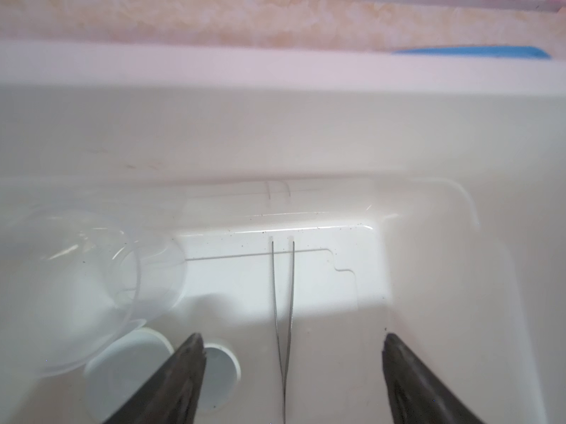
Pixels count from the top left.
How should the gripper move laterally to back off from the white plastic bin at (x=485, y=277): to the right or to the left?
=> Left.
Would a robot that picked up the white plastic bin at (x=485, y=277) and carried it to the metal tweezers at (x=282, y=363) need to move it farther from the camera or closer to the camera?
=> Farther.
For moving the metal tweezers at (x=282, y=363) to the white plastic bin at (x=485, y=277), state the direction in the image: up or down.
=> Up.
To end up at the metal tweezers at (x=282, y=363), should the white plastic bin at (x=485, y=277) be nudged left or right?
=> Left.
